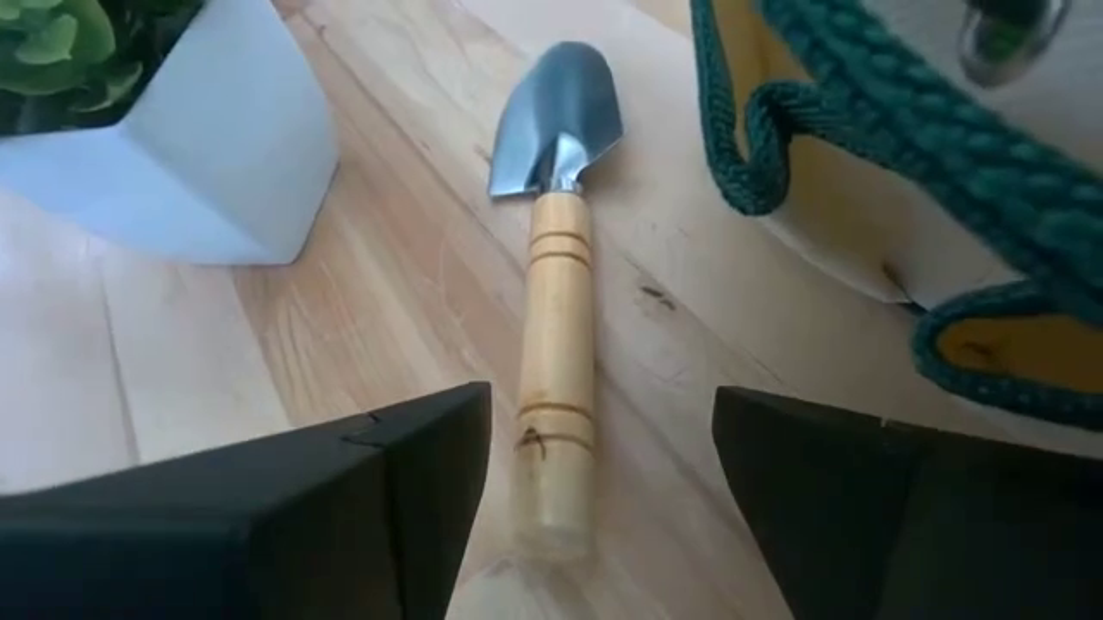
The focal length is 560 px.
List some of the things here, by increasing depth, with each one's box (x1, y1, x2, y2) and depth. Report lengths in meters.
green succulent plant: [0, 0, 203, 136], 0.105 m
white plant pot: [0, 0, 338, 264], 0.151 m
small garden trowel: [489, 43, 624, 561], 0.177 m

